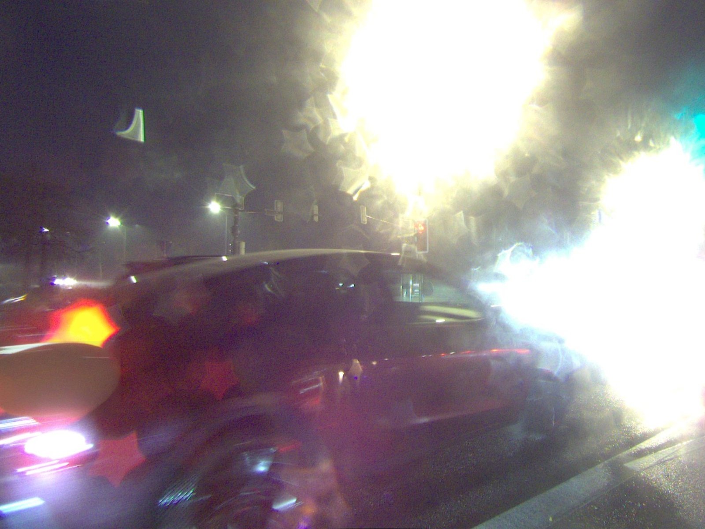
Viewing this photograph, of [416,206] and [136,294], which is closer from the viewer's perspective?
[136,294]

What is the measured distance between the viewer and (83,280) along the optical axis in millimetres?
2257

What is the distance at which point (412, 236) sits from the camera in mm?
17215

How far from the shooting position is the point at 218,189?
26.5 metres

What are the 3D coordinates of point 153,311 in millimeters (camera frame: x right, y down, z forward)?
(-991, 228, 2255)

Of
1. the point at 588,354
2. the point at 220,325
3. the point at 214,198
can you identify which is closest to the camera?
the point at 220,325

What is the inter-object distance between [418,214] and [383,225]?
3224 cm

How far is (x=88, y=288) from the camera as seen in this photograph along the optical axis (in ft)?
6.80

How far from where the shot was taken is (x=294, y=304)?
367cm

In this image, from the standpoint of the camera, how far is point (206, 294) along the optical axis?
7.67 ft

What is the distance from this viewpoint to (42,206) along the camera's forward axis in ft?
112

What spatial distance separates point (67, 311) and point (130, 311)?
24cm

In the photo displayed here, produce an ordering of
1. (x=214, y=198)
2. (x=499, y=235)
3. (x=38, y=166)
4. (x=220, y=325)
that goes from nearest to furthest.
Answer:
(x=220, y=325) → (x=214, y=198) → (x=38, y=166) → (x=499, y=235)

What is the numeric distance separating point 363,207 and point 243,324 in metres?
30.1

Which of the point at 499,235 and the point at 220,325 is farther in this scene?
the point at 499,235

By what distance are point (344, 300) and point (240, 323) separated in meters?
1.86

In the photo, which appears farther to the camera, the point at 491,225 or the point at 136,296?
the point at 491,225

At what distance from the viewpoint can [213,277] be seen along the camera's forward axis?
238cm

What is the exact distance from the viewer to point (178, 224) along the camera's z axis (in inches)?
2882

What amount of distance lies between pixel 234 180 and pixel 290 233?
35725 mm

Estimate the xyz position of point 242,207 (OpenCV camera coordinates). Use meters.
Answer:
(-6.74, -3.35, 27.24)

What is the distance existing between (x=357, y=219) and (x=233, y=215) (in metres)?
10.2

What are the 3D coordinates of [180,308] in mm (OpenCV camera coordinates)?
(-859, 211, 2249)
